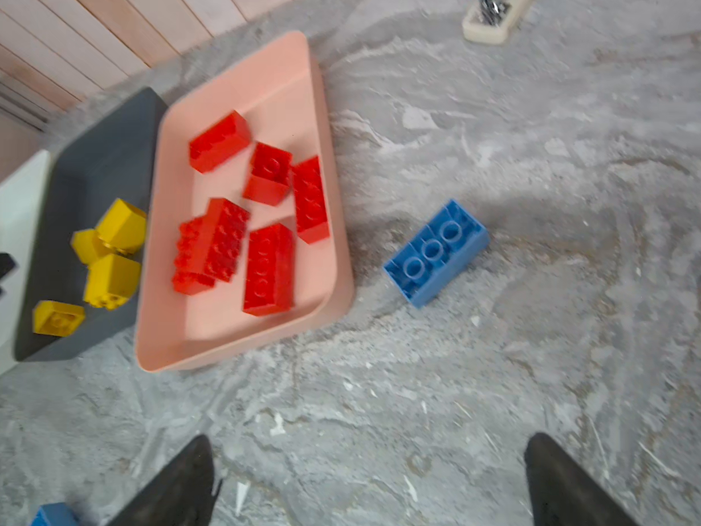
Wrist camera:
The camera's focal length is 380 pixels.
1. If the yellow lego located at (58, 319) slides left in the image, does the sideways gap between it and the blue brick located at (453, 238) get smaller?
no
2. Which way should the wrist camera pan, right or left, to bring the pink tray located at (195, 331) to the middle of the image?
left
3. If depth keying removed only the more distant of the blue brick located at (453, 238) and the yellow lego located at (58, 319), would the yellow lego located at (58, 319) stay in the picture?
no
